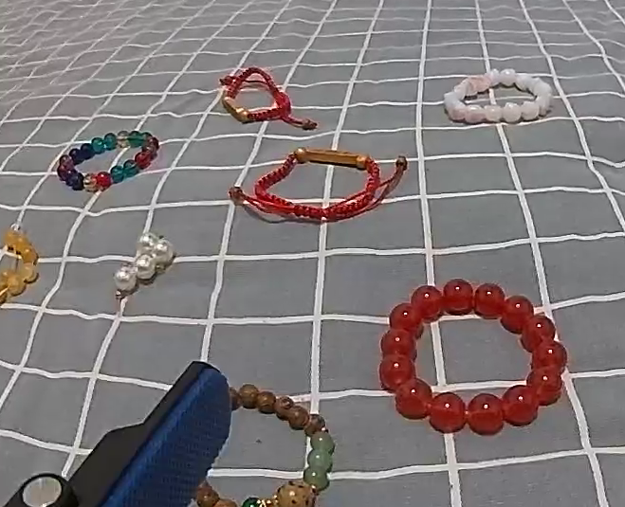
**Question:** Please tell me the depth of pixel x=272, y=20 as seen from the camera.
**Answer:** 54.0 centimeters.

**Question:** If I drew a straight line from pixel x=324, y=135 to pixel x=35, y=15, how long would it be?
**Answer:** 60.6 centimeters.

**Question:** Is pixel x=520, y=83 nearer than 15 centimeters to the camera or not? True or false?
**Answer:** False.

